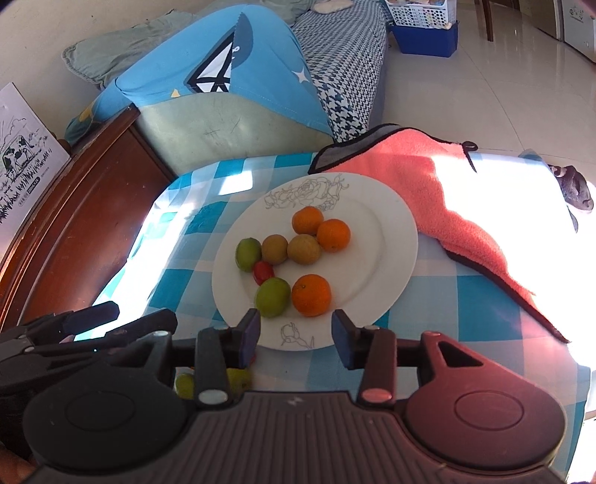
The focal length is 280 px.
Question: Which horizontal direction does the white plate seen at x=367, y=276 take toward the green fruit seen at x=272, y=298 in this image, right or left?
Answer: Left.

Question: Camera directions only: what left/right, up/down and forward/back move takes the brown fruit seen at x=305, y=251 to the white plate seen at x=367, y=276? Answer in cm.
Answer: Right: 5.1 centimetres; down: 2.1 centimetres; back: 2.0 centimetres.

Question: With the gripper camera view in mind, would the brown fruit seen at x=305, y=251 be narrower than 1.6 centimetres? Return a boolean.
Answer: False

